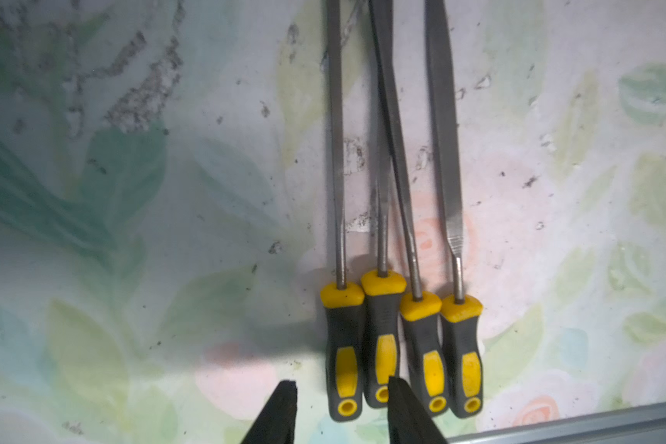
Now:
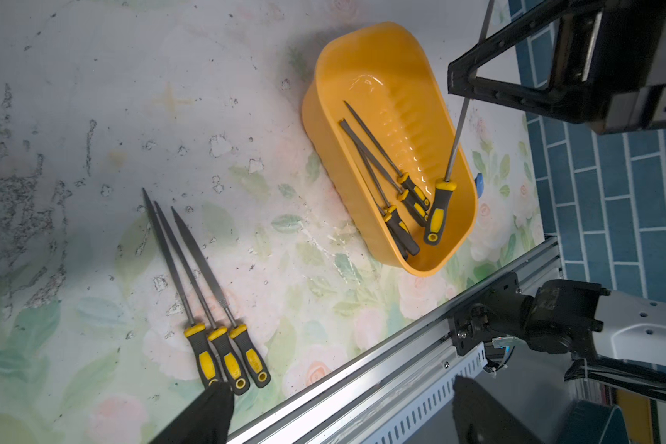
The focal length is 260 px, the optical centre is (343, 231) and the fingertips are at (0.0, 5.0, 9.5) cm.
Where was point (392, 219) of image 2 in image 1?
out of view
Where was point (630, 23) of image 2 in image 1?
out of view
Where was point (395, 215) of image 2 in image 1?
out of view
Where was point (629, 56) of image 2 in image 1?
out of view
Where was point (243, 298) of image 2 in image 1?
[485, 245]
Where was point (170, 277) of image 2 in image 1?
[372, 148]
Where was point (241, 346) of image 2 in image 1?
[456, 341]
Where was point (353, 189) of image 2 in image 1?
out of view
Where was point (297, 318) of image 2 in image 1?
[556, 316]
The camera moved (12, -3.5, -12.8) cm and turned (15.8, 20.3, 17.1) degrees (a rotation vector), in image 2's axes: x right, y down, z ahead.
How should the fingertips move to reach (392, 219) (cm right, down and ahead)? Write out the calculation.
In image 1: out of view, so can't triangulate
Depth ≈ 32.4 cm
Right of the camera = (x − centre x) × depth / focal length = (392 − 343) × 32.4 / 260 = 6.1 cm
Down from the camera = (y − centre y) × depth / focal length = (219 − 231) × 32.4 / 260 = -1.5 cm
Offset = (right, down, depth) − fingertips = (6.1, -1.5, 32.4) − (0.0, 5.0, 9.5) = (6.1, -6.5, 22.9) cm
Between the fingers? no
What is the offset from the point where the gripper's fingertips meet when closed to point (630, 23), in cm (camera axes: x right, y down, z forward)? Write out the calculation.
In image 1: out of view, so can't triangulate
Depth ≈ 11.3 cm
Right of the camera ≈ 12.5 cm
Down from the camera ≈ -8.5 cm
Offset = (right, down, depth) − fingertips = (12.5, -8.5, 11.3) − (0.0, 5.0, 9.5) = (12.5, -13.5, 1.8) cm
Between the fingers? no
